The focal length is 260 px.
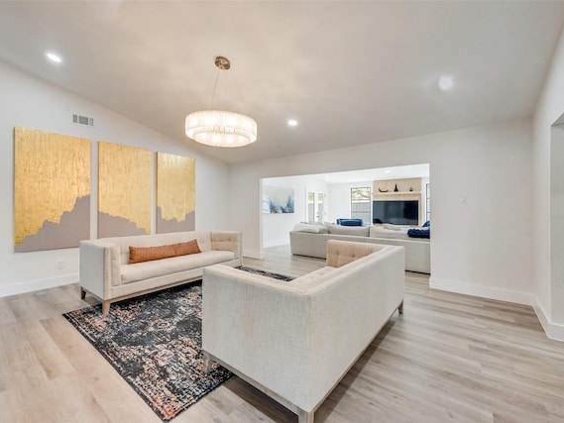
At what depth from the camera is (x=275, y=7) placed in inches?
90.2

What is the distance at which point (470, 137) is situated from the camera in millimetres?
3816

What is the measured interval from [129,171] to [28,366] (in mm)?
3540

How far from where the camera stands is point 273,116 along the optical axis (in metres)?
4.16

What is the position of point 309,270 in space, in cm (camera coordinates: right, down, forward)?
(51, 114, 497)

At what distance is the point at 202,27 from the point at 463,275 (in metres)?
4.62

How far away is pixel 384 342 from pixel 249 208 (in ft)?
14.9

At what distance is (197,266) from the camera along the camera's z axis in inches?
152

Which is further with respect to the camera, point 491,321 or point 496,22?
point 491,321

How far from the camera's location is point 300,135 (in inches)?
184

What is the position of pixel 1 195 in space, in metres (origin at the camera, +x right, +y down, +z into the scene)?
(-3.95, -0.22, 3.39)

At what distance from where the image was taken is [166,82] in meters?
3.56

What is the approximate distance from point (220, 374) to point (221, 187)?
5185 mm

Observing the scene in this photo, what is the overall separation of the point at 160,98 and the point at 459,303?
5180mm

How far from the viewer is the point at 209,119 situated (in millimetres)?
2650

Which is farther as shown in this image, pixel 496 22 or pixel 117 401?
pixel 496 22

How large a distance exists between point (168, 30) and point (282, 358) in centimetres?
327

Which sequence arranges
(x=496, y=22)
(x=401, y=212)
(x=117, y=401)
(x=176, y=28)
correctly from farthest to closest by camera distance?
(x=401, y=212) > (x=176, y=28) > (x=496, y=22) > (x=117, y=401)

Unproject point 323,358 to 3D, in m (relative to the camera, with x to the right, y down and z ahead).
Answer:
(0.22, 0.79, 1.40)

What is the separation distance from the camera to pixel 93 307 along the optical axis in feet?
9.95

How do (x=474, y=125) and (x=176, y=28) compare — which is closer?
(x=176, y=28)

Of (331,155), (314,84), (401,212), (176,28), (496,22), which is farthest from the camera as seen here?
(401,212)

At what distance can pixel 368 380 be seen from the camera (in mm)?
1879
